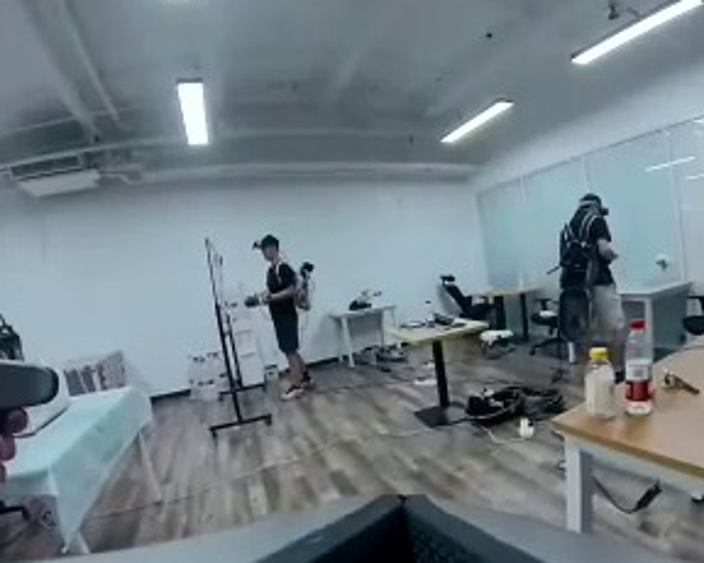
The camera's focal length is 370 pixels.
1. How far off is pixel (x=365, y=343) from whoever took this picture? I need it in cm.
542.0 cm
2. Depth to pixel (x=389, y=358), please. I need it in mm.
4984 mm
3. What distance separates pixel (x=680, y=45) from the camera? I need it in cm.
251.5 cm
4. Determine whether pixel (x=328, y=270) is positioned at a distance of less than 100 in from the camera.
nope
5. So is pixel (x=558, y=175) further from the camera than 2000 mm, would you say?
yep
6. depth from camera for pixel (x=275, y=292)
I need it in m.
3.942 m
